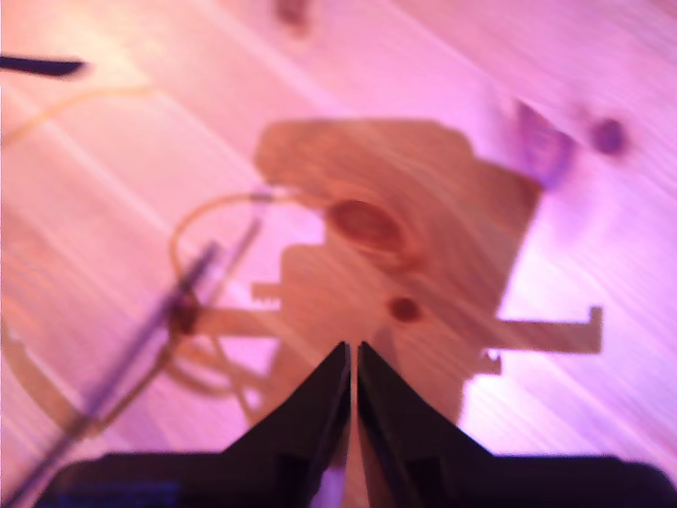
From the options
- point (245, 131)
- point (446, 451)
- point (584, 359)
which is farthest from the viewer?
point (245, 131)

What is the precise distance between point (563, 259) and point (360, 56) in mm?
126

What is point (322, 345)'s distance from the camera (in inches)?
8.61

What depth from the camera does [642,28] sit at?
0.20 meters

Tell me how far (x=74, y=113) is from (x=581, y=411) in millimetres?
271

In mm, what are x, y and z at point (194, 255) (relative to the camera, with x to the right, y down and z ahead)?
(-72, -1, 228)

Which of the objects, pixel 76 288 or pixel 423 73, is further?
pixel 76 288

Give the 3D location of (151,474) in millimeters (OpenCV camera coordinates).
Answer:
(-22, 25, 54)

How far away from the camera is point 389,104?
0.21m

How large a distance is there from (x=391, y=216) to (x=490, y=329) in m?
0.07

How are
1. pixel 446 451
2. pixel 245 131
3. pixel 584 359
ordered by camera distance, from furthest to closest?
pixel 245 131
pixel 584 359
pixel 446 451

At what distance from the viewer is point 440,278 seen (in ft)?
0.69

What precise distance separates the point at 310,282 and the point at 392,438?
0.460 feet

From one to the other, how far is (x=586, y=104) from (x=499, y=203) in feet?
0.18

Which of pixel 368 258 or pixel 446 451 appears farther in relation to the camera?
pixel 368 258

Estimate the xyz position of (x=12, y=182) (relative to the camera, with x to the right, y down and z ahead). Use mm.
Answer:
(-168, -37, 242)

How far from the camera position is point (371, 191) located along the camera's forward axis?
216 millimetres

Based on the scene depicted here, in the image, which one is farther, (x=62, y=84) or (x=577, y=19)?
(x=62, y=84)

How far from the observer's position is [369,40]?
0.22 metres

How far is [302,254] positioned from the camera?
0.22 metres

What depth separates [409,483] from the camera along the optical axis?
70mm

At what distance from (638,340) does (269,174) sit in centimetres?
17.5

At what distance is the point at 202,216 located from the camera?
227 mm
